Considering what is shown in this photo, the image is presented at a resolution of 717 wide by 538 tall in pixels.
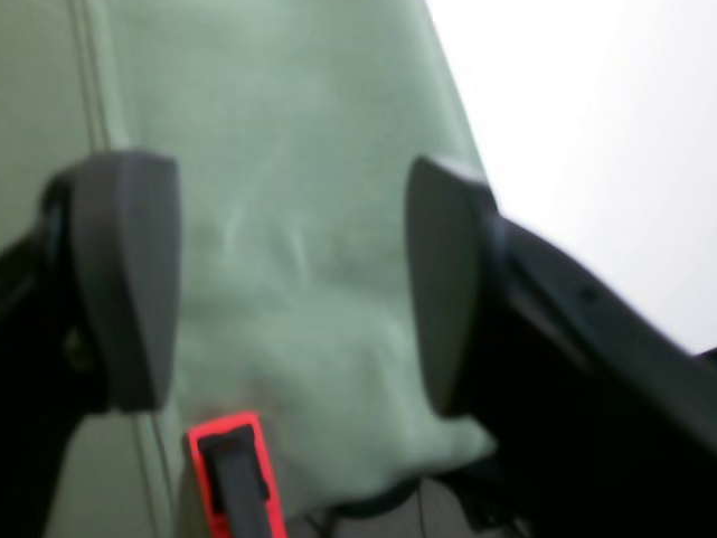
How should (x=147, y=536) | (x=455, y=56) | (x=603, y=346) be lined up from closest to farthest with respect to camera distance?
(x=603, y=346) < (x=147, y=536) < (x=455, y=56)

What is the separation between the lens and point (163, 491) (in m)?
0.230

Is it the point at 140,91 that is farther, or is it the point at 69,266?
the point at 140,91

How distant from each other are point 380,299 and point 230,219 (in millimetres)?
73

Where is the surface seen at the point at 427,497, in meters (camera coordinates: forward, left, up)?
(1.035, -0.108, -0.372)

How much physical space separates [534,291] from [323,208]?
0.639 feet

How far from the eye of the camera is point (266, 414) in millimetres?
247

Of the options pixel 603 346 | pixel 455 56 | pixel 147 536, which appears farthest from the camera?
pixel 455 56

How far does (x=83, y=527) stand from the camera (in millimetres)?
220

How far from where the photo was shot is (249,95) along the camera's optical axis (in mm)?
272

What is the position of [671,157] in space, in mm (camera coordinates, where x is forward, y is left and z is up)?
(325, -155, 57)

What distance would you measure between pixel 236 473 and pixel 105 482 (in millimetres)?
51

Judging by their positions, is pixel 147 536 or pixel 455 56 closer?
pixel 147 536

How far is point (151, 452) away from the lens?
9.13 inches

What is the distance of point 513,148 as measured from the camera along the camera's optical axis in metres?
0.300

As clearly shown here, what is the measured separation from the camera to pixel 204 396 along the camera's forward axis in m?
0.242

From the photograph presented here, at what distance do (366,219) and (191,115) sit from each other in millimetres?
90

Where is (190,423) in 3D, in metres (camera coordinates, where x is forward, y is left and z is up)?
(0.238, 0.067, -0.061)

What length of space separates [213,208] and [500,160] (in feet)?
0.448

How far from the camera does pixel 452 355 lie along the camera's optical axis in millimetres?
94

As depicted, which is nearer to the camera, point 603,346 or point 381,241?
point 603,346

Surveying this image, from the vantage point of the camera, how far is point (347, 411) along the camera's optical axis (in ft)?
0.834

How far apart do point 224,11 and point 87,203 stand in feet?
0.753
